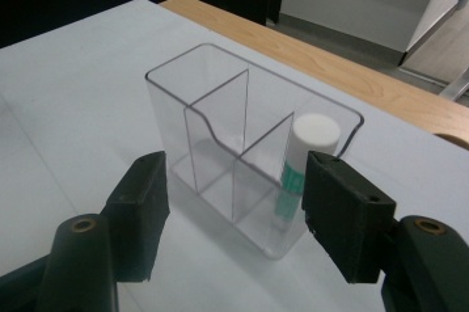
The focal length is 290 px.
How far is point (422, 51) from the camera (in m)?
1.540
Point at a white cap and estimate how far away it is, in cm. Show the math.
Pixel: (316, 130)
Opposite edges: (300, 172), (321, 116)
Size in the image = √((321 - 300)² + (172 - 116)²) = 60 px
Physical size ≈ 3.4 cm
Distance = focal length × physical size / size in the image = 290 × 3.4 / 60 = 16.4 cm
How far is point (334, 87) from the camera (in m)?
0.369
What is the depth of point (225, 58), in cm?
21.0
